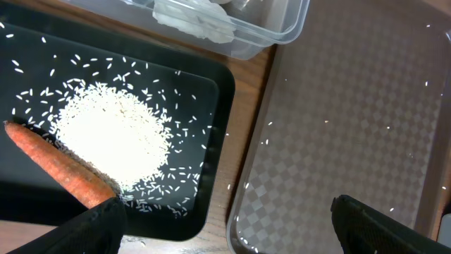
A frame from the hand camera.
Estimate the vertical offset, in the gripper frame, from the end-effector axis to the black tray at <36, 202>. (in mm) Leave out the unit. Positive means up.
-99
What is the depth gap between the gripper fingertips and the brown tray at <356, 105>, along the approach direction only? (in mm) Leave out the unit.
229
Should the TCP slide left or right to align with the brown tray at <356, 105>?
right
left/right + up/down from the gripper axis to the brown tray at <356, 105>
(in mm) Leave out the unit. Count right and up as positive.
[180, -40]
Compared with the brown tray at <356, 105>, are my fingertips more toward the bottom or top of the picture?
Bottom.
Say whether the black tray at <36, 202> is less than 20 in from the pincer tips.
Yes.
